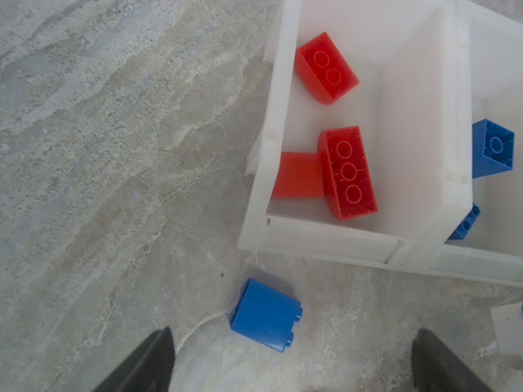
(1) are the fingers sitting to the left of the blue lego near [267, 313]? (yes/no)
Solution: No
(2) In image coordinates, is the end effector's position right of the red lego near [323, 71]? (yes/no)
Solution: No
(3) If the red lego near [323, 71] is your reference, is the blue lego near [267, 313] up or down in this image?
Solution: Down
